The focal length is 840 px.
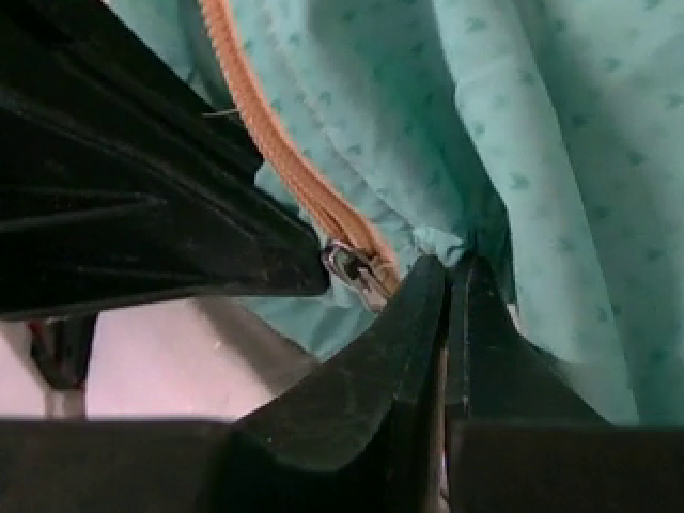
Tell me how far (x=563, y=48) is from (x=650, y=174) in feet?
0.096

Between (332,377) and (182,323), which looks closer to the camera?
(332,377)

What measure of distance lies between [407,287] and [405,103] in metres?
0.043

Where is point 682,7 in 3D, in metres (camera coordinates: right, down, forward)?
(0.058, -0.042, 0.133)

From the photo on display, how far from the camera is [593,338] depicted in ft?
0.447

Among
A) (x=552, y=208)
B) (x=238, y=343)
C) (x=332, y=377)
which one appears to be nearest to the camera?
(x=332, y=377)

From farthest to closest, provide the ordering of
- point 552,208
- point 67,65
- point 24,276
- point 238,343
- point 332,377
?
point 238,343, point 24,276, point 67,65, point 552,208, point 332,377

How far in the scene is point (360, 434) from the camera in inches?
2.99

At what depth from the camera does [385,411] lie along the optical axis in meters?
0.083

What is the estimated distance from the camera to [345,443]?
0.073 meters

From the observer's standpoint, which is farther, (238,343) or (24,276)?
(238,343)

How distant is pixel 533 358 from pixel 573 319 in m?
0.043

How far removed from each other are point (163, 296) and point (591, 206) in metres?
0.096

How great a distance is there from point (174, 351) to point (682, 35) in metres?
0.226

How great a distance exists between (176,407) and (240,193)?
0.162 m

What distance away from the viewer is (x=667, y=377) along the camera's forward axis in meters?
0.141

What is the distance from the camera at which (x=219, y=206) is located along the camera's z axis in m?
0.178

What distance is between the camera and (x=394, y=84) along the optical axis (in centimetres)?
15.5

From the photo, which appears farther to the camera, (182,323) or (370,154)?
(182,323)

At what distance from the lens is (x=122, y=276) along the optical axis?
0.196 meters

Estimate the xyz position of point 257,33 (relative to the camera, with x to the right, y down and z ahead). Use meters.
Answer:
(-0.016, -0.042, 0.157)

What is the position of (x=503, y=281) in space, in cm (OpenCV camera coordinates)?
(2.9, 0.4, 15.0)

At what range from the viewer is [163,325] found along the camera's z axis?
322mm
